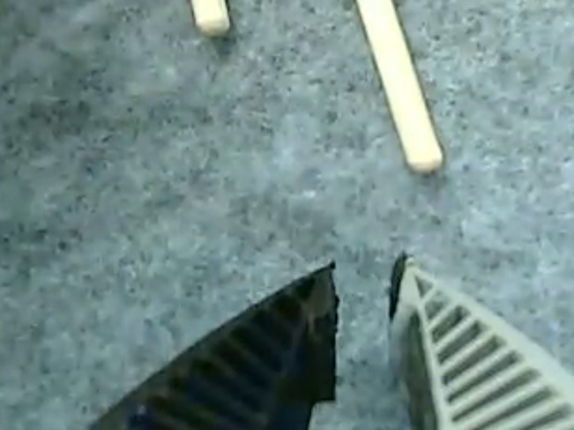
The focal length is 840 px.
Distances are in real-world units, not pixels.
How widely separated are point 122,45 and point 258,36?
25 mm

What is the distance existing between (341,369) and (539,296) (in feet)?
0.113

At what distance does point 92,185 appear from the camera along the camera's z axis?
152mm

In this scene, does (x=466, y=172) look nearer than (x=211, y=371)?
No

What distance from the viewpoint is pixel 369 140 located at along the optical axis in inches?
5.44

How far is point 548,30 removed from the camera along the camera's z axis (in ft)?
0.425

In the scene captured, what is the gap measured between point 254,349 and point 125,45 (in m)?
0.065

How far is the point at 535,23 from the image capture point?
0.427ft

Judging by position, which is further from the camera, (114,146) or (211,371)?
(114,146)

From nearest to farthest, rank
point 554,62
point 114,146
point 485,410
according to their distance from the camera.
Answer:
point 485,410
point 554,62
point 114,146

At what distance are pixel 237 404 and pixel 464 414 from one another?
0.027 m

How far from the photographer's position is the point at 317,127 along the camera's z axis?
140 millimetres

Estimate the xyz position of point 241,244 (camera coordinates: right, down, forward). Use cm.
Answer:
(-0.8, 0.5, 14.5)

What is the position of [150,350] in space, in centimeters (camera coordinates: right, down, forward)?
(-2.3, 2.3, 15.0)

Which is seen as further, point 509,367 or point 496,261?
point 496,261

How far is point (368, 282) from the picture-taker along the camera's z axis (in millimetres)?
139

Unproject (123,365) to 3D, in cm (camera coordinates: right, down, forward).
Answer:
(-2.8, 2.6, 15.1)

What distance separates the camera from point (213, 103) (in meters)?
0.145

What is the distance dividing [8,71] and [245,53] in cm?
4.5

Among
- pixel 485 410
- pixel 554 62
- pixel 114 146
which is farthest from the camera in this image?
pixel 114 146

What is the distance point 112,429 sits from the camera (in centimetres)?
9.8

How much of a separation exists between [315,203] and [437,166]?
22 millimetres

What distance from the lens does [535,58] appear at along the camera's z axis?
0.428ft
